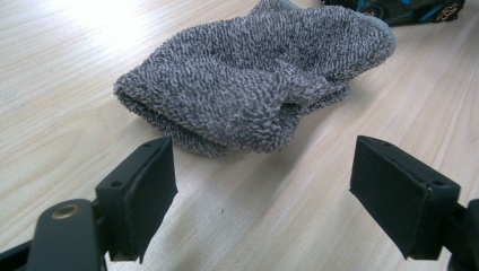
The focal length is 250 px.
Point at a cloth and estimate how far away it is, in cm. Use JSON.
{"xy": [254, 72], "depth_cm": 11.1}
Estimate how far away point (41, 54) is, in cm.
17.0
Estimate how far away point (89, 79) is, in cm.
16.4
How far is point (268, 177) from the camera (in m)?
0.14
